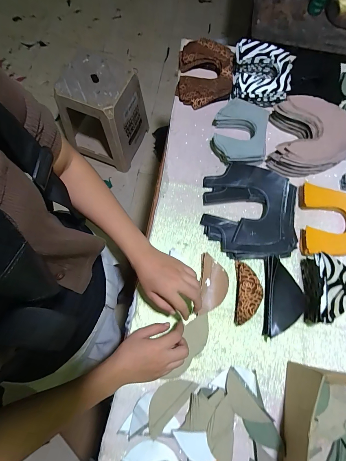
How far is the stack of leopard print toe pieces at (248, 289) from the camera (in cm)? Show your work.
Edges: (241, 261), (240, 325)
Real size ≈ 12.6 cm
Apparent size = sqrt((241 - 240)^2 + (325 - 261)^2) = 64 px
Focal length ≈ 260 px
Distance from the camera = focal length * real size / apparent size = 260 * 12.6 / 64 = 51.2 cm
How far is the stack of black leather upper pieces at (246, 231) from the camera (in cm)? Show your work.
Edges: (200, 221), (294, 221)
Real size ≈ 20.0 cm
Apparent size = 294 - 200 = 94 px
Distance from the camera = focal length * real size / apparent size = 260 * 20.0 / 94 = 55.3 cm
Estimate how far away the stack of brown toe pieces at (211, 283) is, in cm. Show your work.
Edges: (206, 252), (203, 314)
Real size ≈ 12.3 cm
Apparent size = sqrt((206 - 203)^2 + (314 - 252)^2) = 62 px
Distance from the camera = focal length * real size / apparent size = 260 * 12.3 / 62 = 51.6 cm
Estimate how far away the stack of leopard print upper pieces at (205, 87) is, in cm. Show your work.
Edges: (203, 37), (203, 107)
Real size ≈ 17.8 cm
Apparent size = 107 - 37 = 70 px
Distance from the camera = focal length * real size / apparent size = 260 * 17.8 / 70 = 66.1 cm
